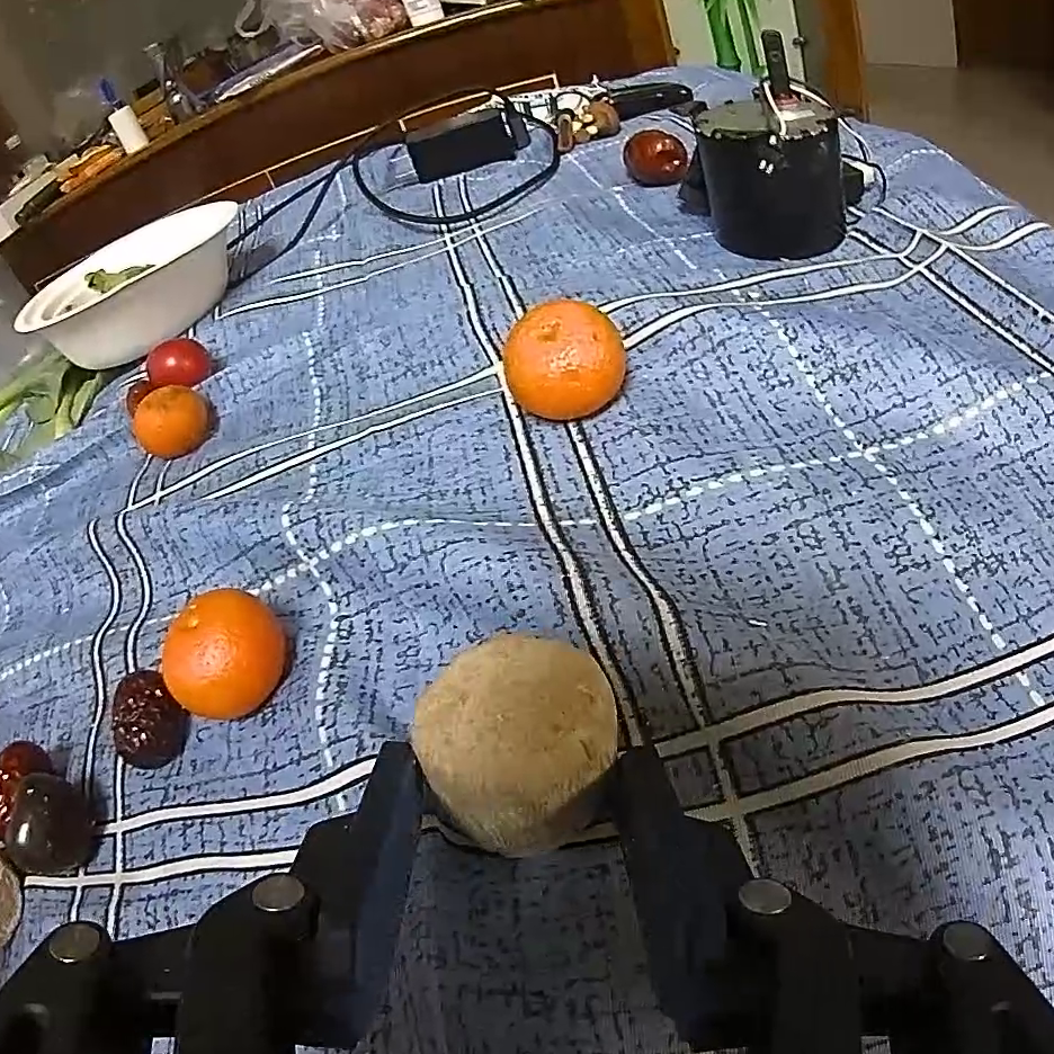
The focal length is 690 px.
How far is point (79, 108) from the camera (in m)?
0.856
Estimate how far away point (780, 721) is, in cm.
11.7
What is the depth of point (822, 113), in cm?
19.8
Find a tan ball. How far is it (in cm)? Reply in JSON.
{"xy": [515, 738], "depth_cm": 10.9}
